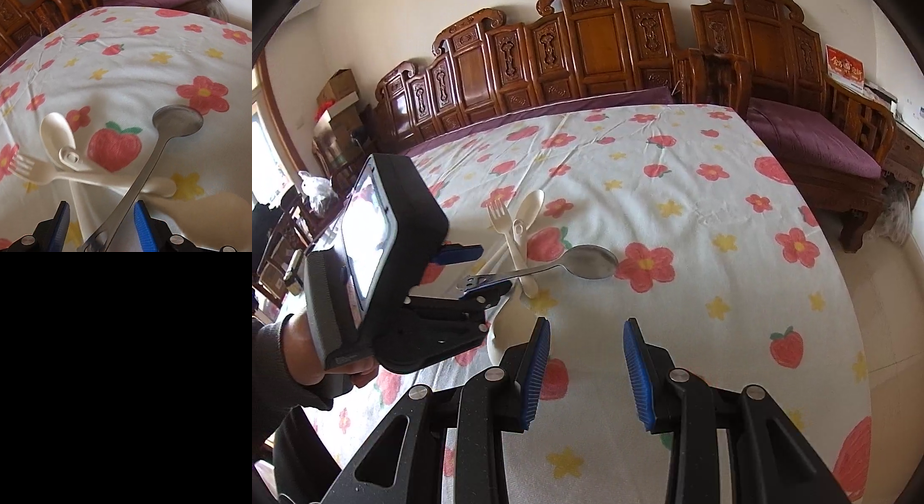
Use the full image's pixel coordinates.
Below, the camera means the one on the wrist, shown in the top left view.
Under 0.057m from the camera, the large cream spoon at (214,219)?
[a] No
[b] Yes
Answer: [a]
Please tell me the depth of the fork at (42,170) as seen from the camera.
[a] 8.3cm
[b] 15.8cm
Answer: [b]
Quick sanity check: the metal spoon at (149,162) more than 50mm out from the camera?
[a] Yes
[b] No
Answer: [a]
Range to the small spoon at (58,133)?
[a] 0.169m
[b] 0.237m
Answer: [a]
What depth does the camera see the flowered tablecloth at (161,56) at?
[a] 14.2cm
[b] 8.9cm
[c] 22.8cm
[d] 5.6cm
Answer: [c]
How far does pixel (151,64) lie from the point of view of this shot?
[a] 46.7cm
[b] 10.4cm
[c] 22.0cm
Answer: [c]
